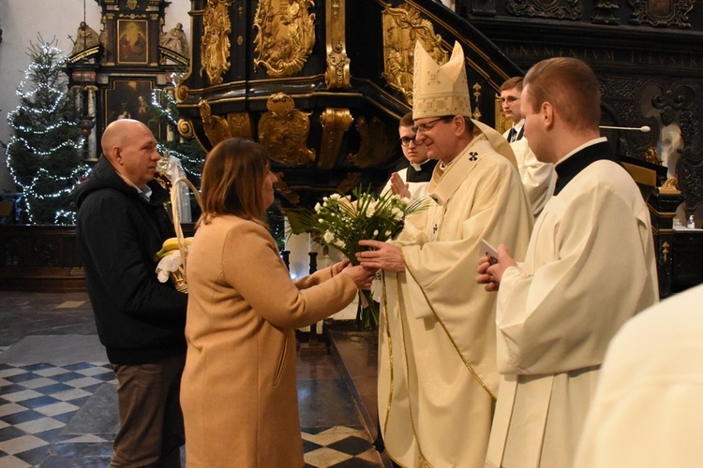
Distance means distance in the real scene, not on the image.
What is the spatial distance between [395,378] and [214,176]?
1.20 meters

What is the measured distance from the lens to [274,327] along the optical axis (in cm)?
238

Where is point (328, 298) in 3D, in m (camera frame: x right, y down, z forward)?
(-0.08, 0.21, 2.50)

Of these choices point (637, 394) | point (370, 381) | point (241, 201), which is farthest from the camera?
point (370, 381)

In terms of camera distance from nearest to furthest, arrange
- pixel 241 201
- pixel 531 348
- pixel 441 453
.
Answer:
pixel 531 348 → pixel 241 201 → pixel 441 453

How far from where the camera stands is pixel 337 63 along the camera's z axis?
479cm

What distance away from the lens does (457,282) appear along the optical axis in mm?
2760

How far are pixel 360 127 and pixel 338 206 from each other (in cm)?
237

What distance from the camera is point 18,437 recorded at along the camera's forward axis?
4723mm

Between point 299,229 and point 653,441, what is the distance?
2.50 metres

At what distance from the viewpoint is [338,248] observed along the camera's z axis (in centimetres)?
294

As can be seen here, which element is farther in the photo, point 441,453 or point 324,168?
point 324,168

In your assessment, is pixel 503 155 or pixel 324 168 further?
pixel 324 168

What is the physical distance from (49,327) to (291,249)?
139 inches

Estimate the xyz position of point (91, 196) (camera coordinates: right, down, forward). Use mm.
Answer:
(-966, -141, 2809)

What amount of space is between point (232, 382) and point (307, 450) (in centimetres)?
212

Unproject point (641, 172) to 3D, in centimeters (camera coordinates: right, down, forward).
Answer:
(226, -48, 588)

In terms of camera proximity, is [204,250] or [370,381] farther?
[370,381]

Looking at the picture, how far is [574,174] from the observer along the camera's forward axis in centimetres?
207

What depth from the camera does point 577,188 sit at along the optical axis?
1996mm

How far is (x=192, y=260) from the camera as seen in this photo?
7.76ft

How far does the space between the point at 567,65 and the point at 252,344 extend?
4.05 ft

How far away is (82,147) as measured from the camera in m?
17.4
